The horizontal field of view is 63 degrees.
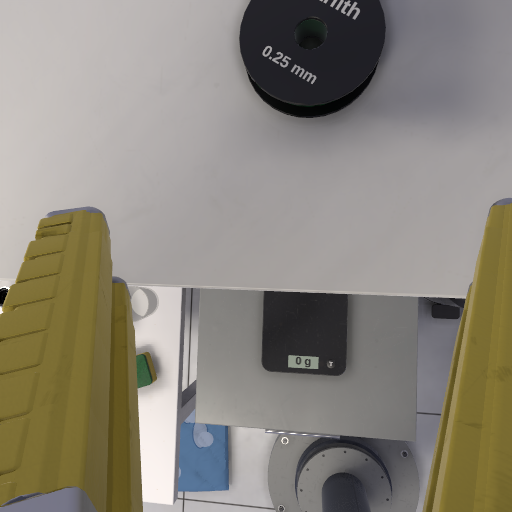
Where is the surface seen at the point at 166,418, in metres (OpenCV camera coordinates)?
(-0.189, 0.342, 0.871)

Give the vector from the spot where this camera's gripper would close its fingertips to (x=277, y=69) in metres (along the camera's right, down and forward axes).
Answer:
(0.001, -0.103, 0.082)

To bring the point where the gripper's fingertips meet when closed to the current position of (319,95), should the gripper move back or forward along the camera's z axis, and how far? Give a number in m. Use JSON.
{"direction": "forward", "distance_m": 0.078}

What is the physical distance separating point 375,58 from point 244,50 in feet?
0.236

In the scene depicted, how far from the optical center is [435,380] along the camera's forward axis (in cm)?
150.9

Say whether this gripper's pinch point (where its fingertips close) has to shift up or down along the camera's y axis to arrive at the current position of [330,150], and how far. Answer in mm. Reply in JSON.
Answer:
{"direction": "up", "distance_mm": 62}

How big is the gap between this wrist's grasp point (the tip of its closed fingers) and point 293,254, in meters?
0.097

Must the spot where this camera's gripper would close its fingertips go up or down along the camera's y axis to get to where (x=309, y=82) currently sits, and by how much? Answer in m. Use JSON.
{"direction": "up", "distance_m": 0.095}

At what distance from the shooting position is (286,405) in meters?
0.849

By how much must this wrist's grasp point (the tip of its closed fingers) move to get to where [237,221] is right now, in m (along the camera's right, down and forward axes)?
(-0.022, -0.021, 0.101)

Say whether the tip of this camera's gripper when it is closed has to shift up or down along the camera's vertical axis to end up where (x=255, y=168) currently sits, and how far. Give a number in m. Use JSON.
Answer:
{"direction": "up", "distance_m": 0.053}

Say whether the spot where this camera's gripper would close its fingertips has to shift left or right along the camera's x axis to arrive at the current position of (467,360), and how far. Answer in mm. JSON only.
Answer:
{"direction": "right", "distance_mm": 28}

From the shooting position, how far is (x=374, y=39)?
0.729 ft

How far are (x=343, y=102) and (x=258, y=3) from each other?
0.073 m

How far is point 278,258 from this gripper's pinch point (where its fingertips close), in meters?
0.097

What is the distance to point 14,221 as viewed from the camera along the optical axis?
0.268 metres

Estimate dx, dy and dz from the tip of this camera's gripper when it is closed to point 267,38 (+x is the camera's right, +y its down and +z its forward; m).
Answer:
(-0.005, -0.121, 0.084)

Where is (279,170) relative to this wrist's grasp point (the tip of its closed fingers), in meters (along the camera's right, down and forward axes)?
(0.003, -0.051, 0.099)

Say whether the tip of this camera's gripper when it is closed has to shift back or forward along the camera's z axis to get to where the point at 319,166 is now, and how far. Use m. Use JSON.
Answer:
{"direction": "forward", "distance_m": 0.096}

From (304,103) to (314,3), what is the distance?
0.056 m
